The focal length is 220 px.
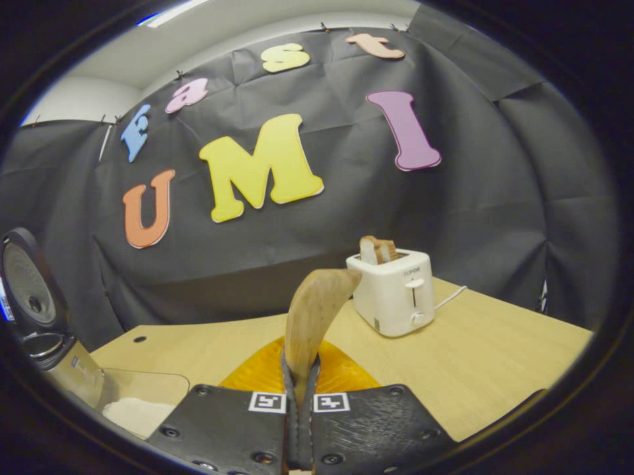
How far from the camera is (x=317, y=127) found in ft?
1.87

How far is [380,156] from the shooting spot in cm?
55.6

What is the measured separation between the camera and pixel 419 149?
1.784 feet

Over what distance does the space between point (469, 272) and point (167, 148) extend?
1.24 meters

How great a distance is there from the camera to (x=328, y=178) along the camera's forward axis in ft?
1.89

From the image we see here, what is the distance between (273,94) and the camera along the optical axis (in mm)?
590

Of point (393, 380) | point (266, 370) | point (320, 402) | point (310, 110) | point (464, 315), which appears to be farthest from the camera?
point (310, 110)

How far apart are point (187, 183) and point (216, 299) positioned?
0.46 m

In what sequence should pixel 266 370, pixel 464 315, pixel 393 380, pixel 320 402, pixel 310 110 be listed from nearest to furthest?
pixel 320 402 < pixel 266 370 < pixel 393 380 < pixel 464 315 < pixel 310 110

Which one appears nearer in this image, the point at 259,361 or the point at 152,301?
the point at 259,361

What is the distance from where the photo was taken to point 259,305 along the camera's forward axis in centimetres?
62.8

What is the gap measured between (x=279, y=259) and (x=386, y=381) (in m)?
0.45

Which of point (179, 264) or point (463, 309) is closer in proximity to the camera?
point (463, 309)

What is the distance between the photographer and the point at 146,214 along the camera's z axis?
64.3cm

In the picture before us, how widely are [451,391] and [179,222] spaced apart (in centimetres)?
84.8

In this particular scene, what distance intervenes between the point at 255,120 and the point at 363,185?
16.65 inches

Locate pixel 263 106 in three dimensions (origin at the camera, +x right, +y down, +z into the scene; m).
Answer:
(-0.166, -0.512, 0.594)

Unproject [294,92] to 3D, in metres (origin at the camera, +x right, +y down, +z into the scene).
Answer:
(-0.058, -0.566, 0.580)

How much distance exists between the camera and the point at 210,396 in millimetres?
54

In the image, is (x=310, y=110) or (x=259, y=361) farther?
(x=310, y=110)

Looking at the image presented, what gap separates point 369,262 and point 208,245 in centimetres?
47.6

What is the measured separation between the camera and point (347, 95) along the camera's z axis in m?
0.56

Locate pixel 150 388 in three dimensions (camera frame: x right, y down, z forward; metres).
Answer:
(-0.330, 0.340, 0.221)
